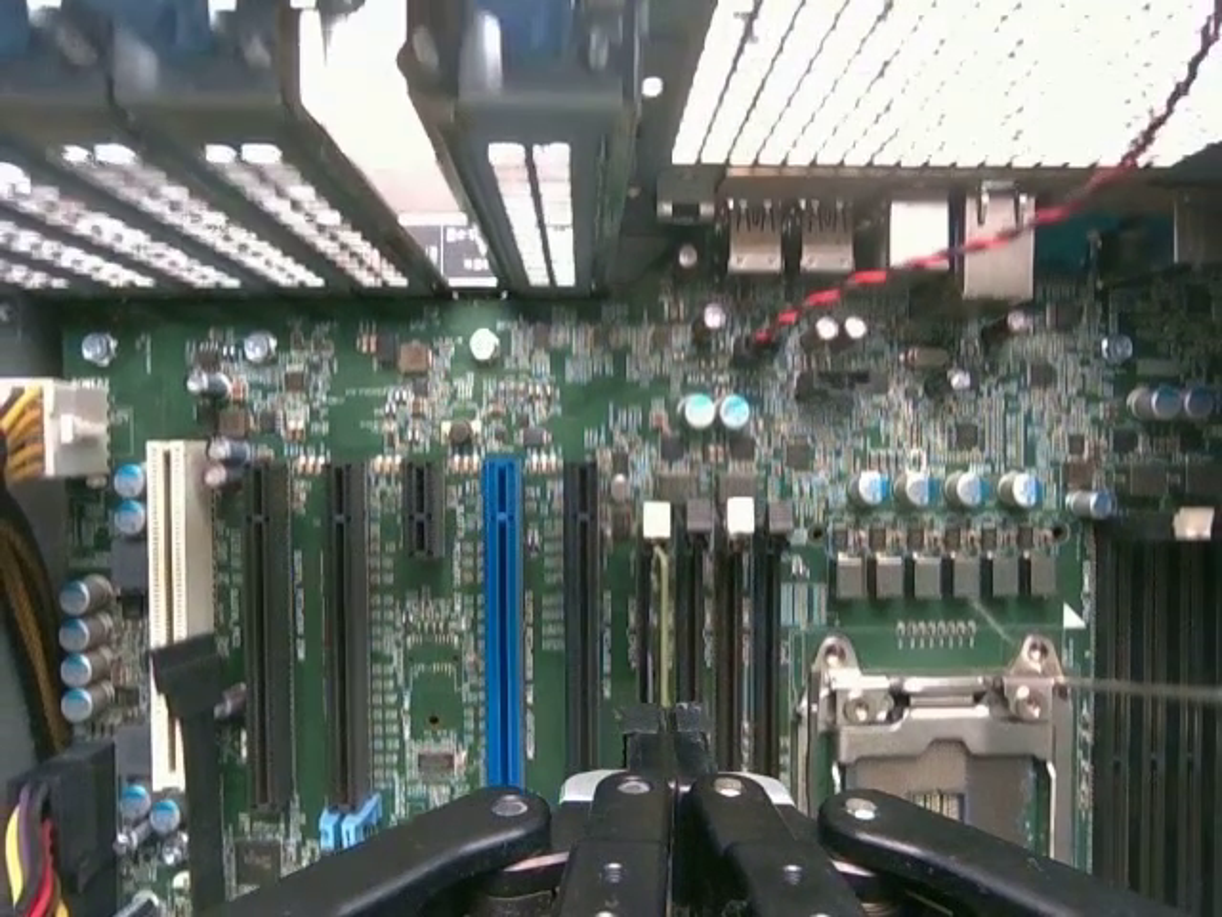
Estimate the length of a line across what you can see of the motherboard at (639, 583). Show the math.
Actual span ≈ 27.3 cm
Opposite edges: (64, 613), (1090, 561)
Apparent span = √((1090 − 64)² + (613 − 561)²) = 1027 px
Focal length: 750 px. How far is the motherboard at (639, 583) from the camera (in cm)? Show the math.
Depth = focal length × actual span / apparent span = 750 × 27.3 / 1027 = 19.9 cm
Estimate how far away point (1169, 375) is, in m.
0.206
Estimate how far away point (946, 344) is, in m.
0.204
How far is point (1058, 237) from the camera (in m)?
0.197
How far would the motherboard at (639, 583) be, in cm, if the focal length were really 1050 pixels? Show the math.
Depth = focal length × actual span / apparent span = 1050 × 27.3 / 1027 = 27.9 cm
